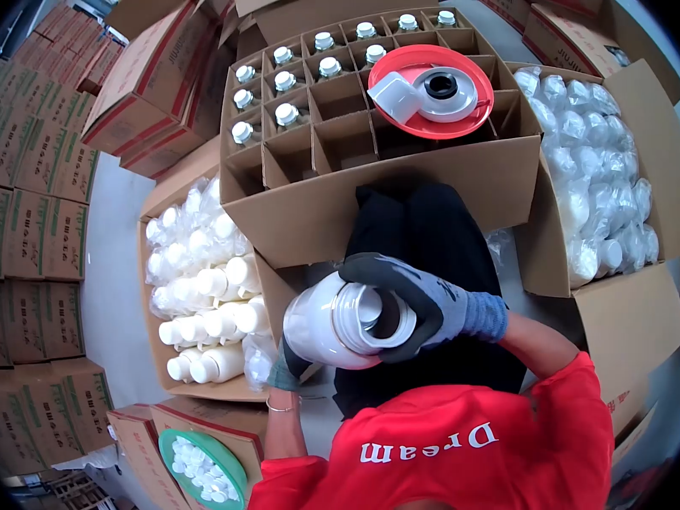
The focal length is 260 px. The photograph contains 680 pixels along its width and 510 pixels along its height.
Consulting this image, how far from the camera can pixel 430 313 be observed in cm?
24.3

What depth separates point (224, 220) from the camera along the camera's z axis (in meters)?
0.669

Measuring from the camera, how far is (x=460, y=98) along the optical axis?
0.362 m

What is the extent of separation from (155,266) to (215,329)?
34.8cm

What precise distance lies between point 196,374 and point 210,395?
0.297 feet

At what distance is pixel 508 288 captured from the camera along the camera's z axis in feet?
2.210

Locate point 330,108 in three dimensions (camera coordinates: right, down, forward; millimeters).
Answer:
(-21, -374, 591)

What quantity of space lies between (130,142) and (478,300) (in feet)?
4.600

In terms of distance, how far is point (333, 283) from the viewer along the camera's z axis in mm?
287

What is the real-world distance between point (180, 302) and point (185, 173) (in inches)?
21.71

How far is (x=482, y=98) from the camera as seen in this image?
35.4 centimetres

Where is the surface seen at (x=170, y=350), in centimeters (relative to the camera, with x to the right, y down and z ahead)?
(-62.8, 36.0, 77.4)

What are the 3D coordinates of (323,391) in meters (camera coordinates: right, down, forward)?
(-0.048, 0.426, 0.733)

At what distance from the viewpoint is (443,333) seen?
0.798 ft

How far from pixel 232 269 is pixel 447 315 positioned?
23.40 inches

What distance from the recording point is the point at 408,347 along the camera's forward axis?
242 mm

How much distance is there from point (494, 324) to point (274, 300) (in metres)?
0.513

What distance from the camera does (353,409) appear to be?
0.428 meters
